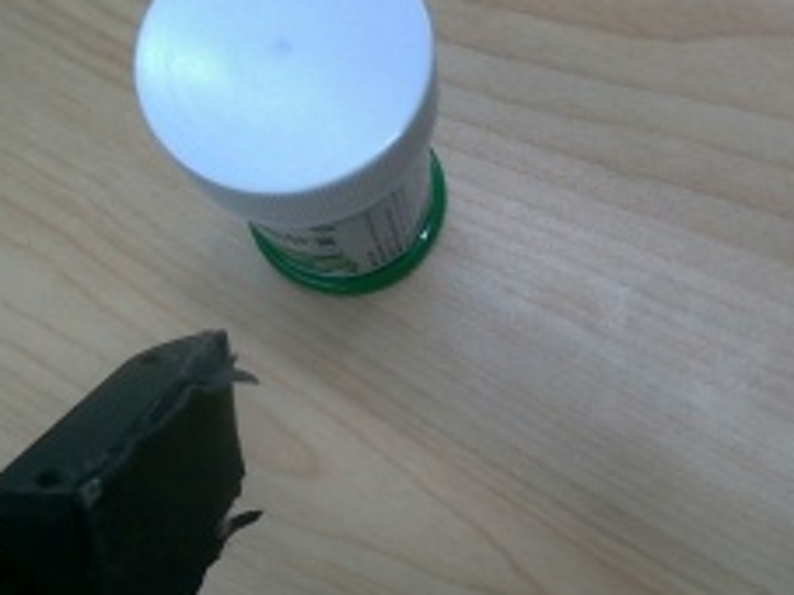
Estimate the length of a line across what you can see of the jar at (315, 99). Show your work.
True size ≈ 3.7 cm
Endpoints: (215, 194), (422, 0)
Size in the image = sqrt((422 - 215)^2 + (194 - 0)^2) = 284 px
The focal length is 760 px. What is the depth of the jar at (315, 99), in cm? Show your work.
Distance = focal length * true size / size in the image = 760 * 3.7 / 284 = 9.9 cm
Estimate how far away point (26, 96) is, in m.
0.157
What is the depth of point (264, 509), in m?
0.139
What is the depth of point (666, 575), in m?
0.135
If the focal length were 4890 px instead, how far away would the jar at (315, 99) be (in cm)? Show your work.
Distance = focal length * true size / size in the image = 4890 * 3.7 / 284 = 63.7 cm
